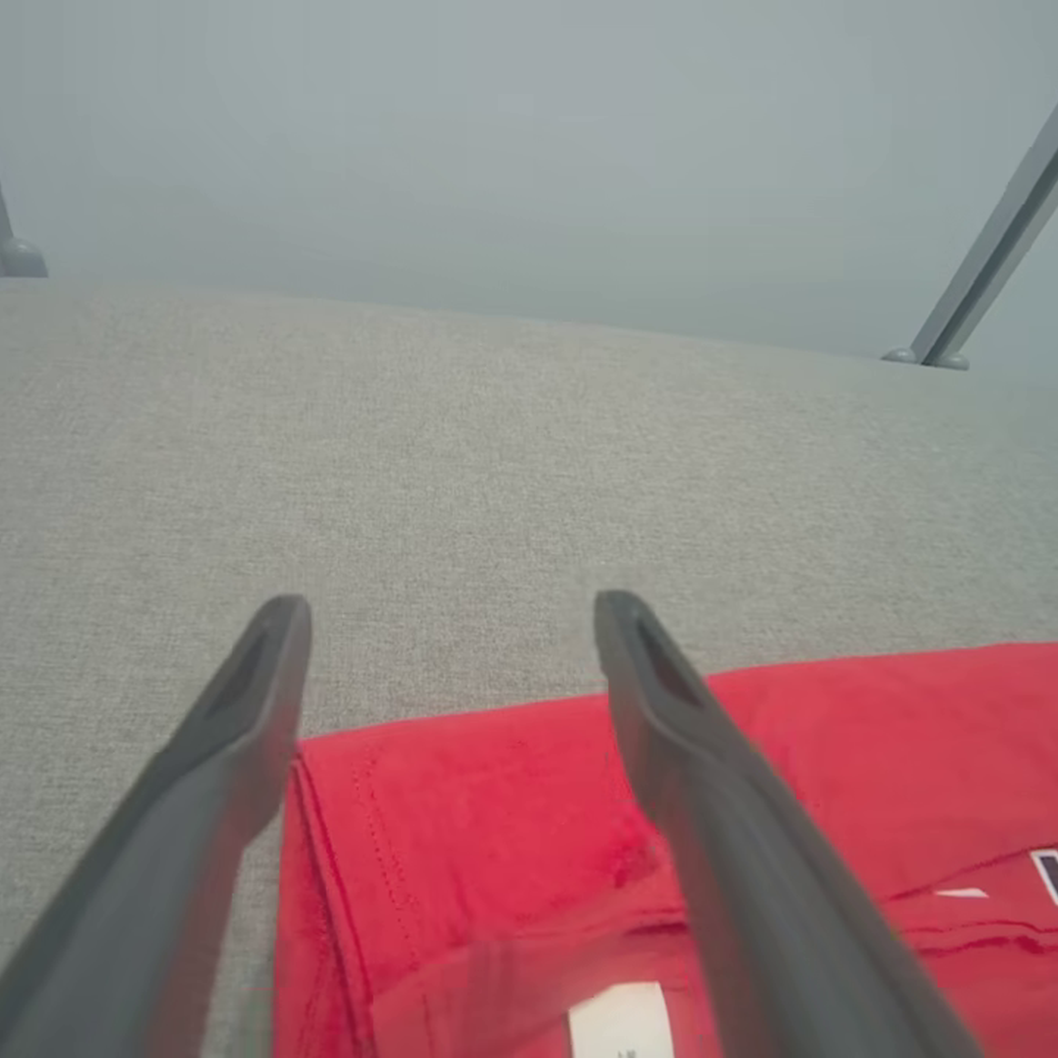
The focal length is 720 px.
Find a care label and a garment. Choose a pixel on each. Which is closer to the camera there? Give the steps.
Care label: at (622, 1020), depth ≈ 18.0 cm
Garment: at (848, 764), depth ≈ 23.6 cm
Depths: 18.0 < 23.6
Closer: care label
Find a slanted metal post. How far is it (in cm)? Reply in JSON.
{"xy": [1042, 178], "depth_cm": 68.3}
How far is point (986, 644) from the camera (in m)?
0.291
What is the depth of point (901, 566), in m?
0.318
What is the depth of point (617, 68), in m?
0.609
